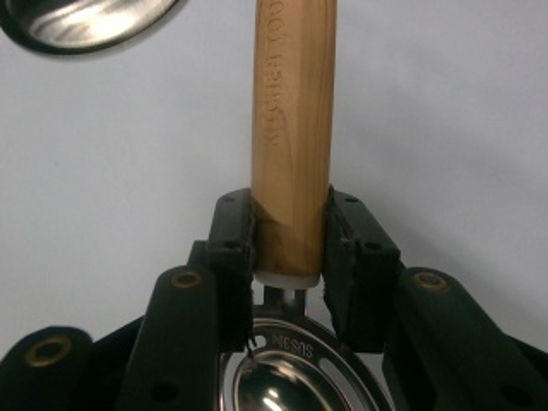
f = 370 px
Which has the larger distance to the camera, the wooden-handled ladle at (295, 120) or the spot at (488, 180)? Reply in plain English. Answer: Between the wooden-handled ladle at (295, 120) and the spot at (488, 180), the object deeper in the scene is the spot at (488, 180).
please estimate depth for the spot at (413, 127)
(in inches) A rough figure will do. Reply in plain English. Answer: The depth of the spot at (413, 127) is 7in.
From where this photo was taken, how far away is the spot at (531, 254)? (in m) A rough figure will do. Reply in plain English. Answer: From where the picture was taken, the spot at (531, 254) is about 0.16m away.
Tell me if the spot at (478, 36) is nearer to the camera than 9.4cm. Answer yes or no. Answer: No
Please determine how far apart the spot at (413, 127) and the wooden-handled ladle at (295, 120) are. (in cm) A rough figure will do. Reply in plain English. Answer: The vector from the spot at (413, 127) to the wooden-handled ladle at (295, 120) has a length of 11cm.
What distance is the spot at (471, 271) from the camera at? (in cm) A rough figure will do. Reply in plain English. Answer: The spot at (471, 271) lies at roughly 16cm from the camera.
